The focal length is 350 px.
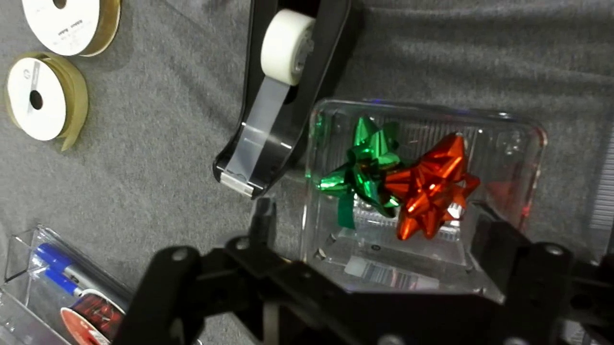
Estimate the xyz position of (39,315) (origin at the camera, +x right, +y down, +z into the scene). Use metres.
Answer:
(-0.351, 0.185, 0.463)

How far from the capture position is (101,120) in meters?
0.361

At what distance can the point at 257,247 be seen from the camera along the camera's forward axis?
0.114 meters

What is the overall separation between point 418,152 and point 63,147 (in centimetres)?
36.1

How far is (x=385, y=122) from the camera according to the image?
0.259 meters

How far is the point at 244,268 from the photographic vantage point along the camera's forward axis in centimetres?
10.3

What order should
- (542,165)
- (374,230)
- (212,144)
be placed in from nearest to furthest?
(542,165) < (374,230) < (212,144)

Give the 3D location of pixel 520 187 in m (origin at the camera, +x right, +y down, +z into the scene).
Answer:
(0.145, 0.009, 0.239)

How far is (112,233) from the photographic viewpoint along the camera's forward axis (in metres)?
0.394

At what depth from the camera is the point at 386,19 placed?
9.71 inches

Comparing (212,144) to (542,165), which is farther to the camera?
(212,144)

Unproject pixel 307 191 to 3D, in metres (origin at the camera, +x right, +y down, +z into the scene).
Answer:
(0.001, 0.015, 0.298)

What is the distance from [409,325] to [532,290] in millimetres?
34

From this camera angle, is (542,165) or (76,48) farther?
(76,48)

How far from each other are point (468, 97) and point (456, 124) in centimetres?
1.9

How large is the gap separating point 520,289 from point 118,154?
1.227 feet

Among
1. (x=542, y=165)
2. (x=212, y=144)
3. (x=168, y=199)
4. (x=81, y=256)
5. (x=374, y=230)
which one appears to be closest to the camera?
(x=542, y=165)

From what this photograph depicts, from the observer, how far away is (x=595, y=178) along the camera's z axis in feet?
0.745

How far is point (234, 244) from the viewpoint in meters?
0.115

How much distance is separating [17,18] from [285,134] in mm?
343

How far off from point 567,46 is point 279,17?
0.177 metres

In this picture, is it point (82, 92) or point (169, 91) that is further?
point (82, 92)

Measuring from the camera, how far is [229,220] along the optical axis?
1.094 feet
